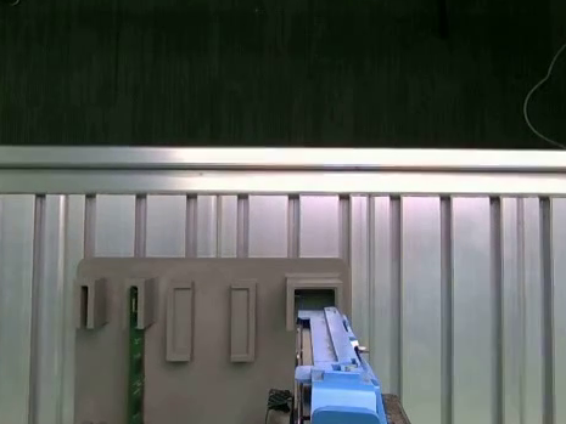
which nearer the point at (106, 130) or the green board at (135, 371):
green board at (135, 371)
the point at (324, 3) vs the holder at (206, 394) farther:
point at (324, 3)
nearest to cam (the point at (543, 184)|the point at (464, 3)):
point at (543, 184)
